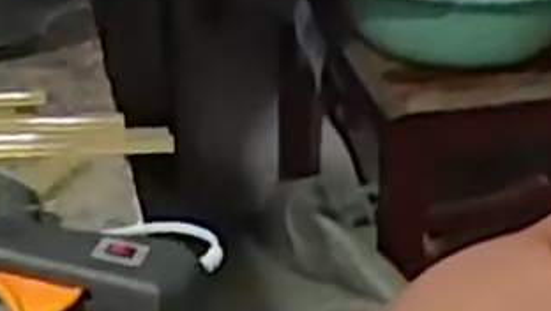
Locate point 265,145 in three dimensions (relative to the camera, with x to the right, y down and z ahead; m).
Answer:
(-0.016, -0.015, 1.860)

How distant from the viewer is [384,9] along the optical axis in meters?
1.209

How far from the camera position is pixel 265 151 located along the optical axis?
187.3 cm

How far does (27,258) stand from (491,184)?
83.0 cm

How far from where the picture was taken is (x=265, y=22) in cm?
156.1

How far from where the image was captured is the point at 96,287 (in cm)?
59.7

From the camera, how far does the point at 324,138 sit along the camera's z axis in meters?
1.958

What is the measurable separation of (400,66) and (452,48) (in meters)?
0.059

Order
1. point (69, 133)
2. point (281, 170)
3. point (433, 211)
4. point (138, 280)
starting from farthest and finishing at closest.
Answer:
point (281, 170), point (433, 211), point (69, 133), point (138, 280)

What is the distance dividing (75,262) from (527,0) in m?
0.768

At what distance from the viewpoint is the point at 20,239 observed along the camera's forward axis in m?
0.616

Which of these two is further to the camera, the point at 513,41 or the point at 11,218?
the point at 513,41

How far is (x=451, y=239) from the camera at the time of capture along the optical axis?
4.659 ft

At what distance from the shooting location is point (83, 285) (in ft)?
1.961

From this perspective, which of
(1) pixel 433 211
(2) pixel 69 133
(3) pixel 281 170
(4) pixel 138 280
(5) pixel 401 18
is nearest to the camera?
(4) pixel 138 280

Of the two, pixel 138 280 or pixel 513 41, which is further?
pixel 513 41

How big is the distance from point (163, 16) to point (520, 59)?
1.439 ft

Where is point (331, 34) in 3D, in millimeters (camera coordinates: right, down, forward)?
(71, -156, 1524)

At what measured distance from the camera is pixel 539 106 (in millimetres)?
1301

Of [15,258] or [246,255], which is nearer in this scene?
[15,258]

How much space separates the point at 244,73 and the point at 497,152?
44.4 cm

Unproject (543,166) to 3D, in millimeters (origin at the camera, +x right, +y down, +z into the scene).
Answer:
(297, 13, 1333)

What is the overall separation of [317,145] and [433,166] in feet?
2.234
